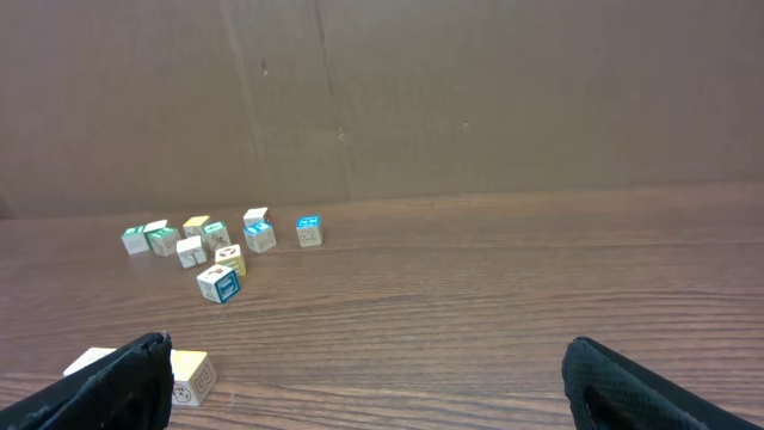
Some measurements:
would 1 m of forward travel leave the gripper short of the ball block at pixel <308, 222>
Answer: no
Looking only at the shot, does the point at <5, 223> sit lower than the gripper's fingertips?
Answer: no
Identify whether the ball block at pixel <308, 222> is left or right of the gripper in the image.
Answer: left
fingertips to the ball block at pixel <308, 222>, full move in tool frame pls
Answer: left by 0.098 m, down by 0.160 m and forward by 0.403 m
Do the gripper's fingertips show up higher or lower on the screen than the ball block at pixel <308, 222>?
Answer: lower
